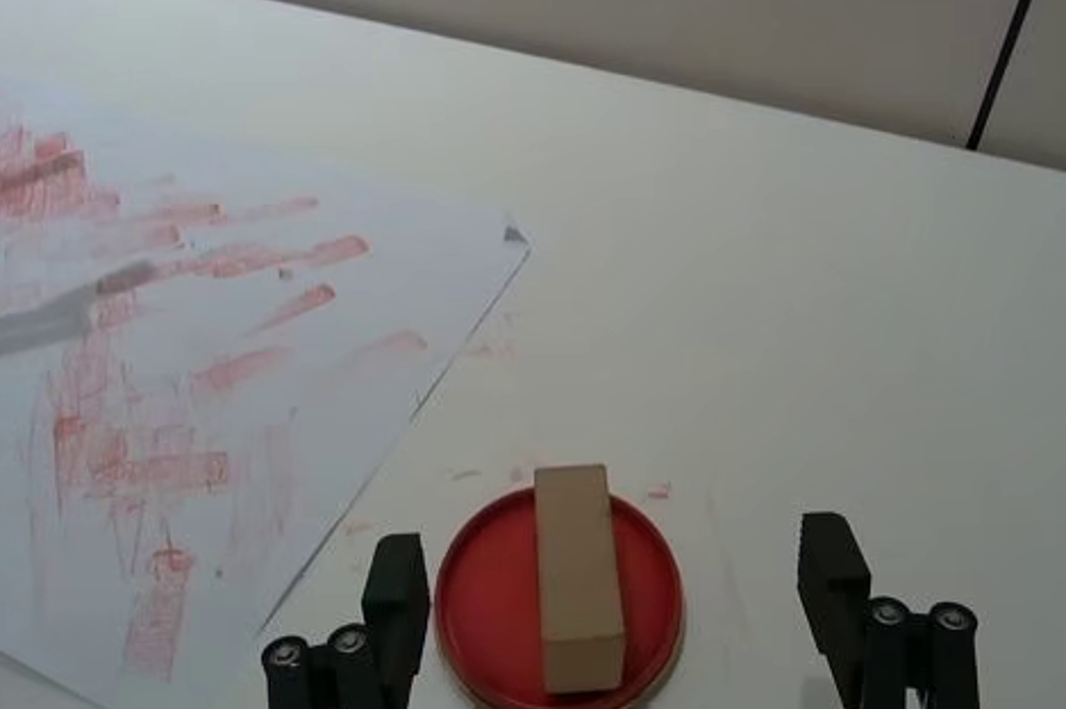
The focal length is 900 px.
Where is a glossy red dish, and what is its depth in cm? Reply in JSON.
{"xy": [485, 619], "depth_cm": 24.2}
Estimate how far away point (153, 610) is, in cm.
24.8
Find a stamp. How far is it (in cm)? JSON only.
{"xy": [580, 573], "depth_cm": 22.3}
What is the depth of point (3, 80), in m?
0.41
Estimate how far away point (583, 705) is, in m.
0.23
